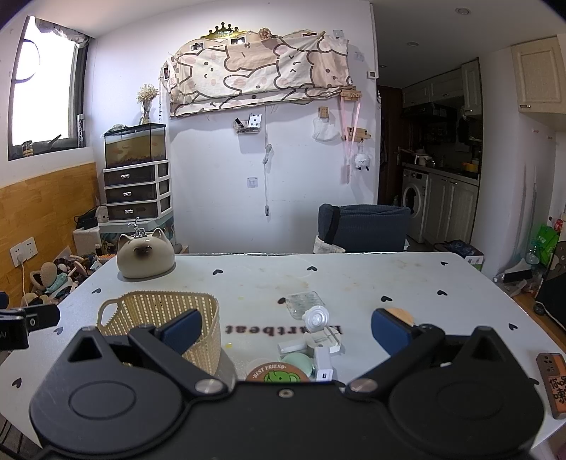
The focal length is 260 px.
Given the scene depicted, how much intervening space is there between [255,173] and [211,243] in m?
0.478

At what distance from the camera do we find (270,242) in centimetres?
149.2

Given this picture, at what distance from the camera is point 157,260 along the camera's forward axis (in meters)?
0.660

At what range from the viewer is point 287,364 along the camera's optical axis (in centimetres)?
36.9

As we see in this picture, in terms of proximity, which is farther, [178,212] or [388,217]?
[178,212]

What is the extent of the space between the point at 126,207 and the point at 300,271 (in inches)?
40.37

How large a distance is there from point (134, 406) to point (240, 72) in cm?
143.5

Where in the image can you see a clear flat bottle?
(304,303)

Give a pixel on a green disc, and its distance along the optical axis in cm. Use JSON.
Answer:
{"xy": [299, 363], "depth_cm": 38.6}

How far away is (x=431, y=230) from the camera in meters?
2.537

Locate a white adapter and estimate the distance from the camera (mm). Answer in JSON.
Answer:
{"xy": [324, 368], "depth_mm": 352}

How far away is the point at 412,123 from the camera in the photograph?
2.993 meters

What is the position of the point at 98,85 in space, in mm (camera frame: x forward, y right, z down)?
(1090, -1197, -1005)

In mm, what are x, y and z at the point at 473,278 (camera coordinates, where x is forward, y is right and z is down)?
(632, 545, 96)

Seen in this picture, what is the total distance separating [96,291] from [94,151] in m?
1.207

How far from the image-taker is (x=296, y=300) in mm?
560

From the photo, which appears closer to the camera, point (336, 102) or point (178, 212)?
point (336, 102)

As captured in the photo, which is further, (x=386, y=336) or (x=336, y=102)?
(x=336, y=102)

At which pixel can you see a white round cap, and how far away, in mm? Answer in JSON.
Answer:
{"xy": [316, 319], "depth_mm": 478}

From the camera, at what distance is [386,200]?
3393 millimetres

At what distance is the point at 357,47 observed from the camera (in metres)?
1.080
